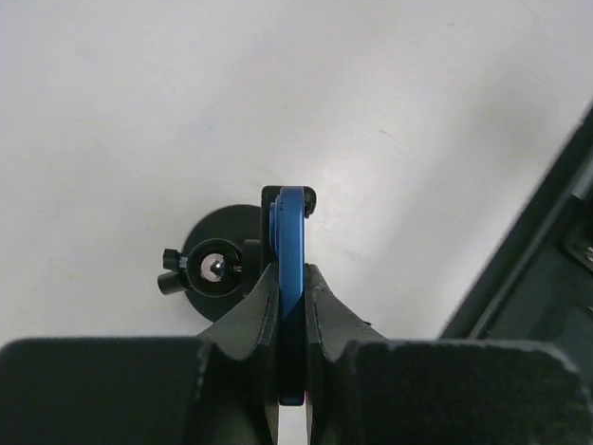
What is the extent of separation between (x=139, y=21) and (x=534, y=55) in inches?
15.86

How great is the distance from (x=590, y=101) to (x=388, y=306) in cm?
31.3

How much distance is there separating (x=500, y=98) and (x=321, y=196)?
21.8 centimetres

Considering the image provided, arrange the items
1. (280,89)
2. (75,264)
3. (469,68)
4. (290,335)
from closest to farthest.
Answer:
(290,335)
(75,264)
(280,89)
(469,68)

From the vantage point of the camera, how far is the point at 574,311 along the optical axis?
0.375 m

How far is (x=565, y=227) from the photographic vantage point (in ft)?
1.268

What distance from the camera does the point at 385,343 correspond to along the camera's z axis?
3.6cm

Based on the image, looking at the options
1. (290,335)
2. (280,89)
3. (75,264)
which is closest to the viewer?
(290,335)

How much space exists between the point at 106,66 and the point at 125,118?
0.052 m

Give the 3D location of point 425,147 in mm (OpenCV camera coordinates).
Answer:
(127, -74, 376)

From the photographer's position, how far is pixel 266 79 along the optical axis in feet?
1.195

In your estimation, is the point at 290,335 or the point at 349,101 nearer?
the point at 290,335

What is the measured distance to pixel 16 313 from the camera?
318 millimetres

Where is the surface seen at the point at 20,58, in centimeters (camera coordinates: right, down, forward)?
(-24.9, -14.8, 34.1)

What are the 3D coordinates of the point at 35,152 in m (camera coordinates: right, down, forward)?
(-0.233, -0.062, 0.334)

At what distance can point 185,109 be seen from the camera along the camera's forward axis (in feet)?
1.158

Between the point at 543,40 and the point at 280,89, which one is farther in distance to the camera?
the point at 543,40

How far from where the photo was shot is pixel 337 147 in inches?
14.34

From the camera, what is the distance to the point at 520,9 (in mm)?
406

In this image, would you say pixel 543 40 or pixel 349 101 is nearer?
pixel 349 101

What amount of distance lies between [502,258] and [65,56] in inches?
18.00

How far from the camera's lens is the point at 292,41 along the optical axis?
37.2 cm

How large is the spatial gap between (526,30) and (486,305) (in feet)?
0.960
